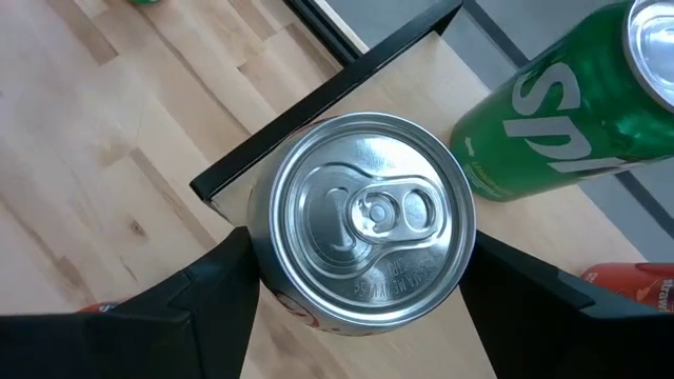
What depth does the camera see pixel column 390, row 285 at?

8.2 cm.

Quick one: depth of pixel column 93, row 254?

31.6 cm.

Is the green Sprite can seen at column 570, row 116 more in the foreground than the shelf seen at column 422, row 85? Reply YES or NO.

YES.

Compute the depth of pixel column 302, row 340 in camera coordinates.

32.7 cm.

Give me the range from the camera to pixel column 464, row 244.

8.8 cm.

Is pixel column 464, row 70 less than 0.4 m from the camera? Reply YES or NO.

YES.

